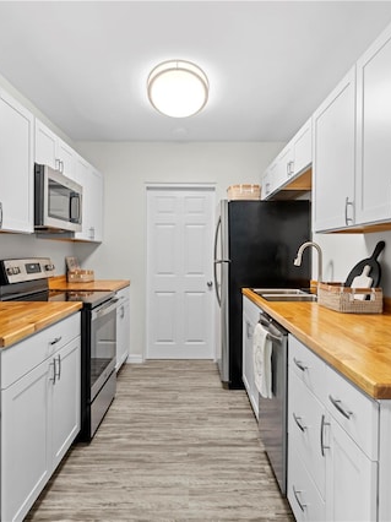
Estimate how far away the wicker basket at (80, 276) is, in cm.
420.3
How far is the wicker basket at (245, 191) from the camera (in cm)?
403.1
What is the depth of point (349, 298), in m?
2.20
